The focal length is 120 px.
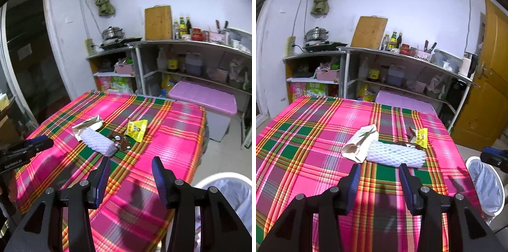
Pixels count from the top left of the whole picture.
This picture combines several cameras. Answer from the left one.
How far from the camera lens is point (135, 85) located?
1.23 metres

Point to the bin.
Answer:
(234, 200)

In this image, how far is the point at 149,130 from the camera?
0.30 metres

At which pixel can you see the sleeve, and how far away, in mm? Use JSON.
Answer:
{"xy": [98, 142], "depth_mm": 258}

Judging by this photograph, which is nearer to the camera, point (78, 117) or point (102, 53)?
point (78, 117)

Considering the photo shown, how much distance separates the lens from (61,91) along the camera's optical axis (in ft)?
8.53

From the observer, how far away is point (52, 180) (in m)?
0.23

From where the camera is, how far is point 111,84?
1393mm

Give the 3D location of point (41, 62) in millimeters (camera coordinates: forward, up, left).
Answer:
(1962, 1505, 1999)

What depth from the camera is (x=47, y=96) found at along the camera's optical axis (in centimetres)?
237.5

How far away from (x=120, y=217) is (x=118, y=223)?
0.038 feet

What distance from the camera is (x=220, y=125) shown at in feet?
2.16

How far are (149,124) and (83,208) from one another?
28.1 centimetres

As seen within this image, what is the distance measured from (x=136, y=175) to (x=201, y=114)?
0.26 m

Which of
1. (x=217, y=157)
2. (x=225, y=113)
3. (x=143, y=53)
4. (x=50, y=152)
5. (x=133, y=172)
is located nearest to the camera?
(x=133, y=172)

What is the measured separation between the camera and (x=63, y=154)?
0.29 meters

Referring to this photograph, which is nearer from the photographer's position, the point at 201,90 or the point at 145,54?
the point at 201,90

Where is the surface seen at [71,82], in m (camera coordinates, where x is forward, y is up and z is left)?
(1.280, 0.532, 0.663)

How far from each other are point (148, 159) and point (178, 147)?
70 mm
